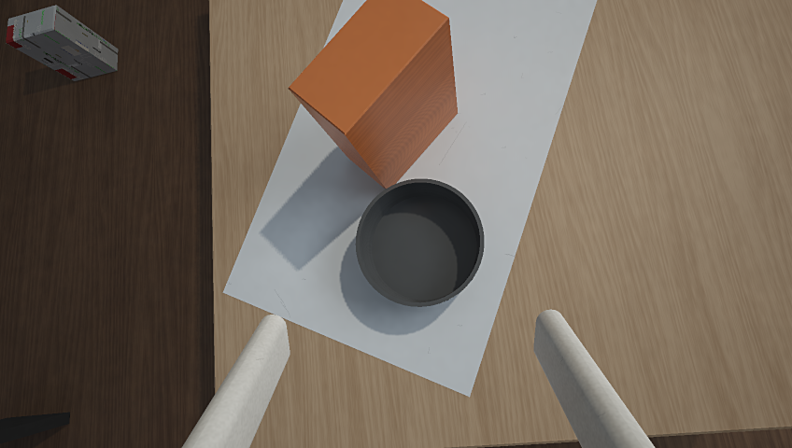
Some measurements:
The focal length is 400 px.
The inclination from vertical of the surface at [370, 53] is 90°.
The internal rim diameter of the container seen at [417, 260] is 9 centimetres.
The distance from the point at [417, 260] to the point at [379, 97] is 14 centimetres.
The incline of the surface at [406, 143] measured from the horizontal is 90°.
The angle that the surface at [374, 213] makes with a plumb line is 4°.
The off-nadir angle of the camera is 16°.
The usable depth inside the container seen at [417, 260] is 3 centimetres.
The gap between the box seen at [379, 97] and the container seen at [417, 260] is 1 centimetre.
